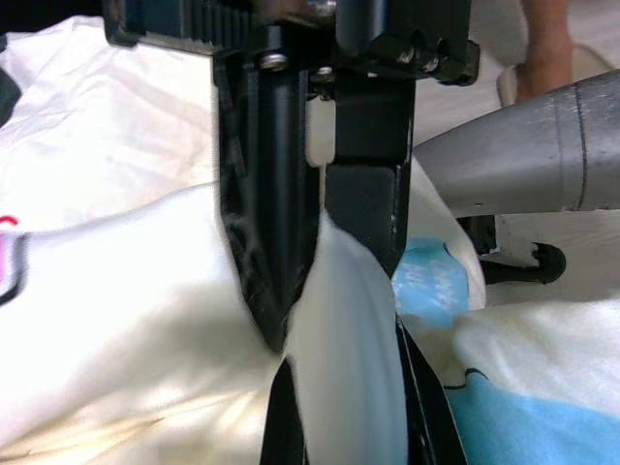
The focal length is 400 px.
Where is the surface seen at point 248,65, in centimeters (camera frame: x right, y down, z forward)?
(-1.3, -3.4, 8.1)

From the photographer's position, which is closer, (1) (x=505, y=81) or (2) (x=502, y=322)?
(2) (x=502, y=322)

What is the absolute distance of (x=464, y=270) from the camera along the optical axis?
0.269m

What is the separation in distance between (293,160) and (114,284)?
0.055 metres

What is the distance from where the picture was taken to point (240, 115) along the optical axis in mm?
84

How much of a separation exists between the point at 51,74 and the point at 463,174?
34.3cm

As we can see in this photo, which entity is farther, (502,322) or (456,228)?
(456,228)

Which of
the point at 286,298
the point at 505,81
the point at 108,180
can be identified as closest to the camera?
the point at 286,298

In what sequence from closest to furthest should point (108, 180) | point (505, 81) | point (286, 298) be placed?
point (286, 298) < point (108, 180) < point (505, 81)

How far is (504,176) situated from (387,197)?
0.235 metres

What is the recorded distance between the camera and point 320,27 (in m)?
0.077

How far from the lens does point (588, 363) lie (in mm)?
79

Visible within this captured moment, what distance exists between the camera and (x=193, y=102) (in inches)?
11.32

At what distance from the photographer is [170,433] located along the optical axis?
0.108 m

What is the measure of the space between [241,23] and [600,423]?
0.338 feet

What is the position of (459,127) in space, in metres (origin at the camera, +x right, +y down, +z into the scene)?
(0.122, -0.088, 0.329)

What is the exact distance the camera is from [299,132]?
0.083m

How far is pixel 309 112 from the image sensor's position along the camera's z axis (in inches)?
3.35

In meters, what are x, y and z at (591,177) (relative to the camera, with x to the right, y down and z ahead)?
(0.189, -0.037, 0.268)

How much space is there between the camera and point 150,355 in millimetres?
100

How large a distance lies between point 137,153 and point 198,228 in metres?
0.196
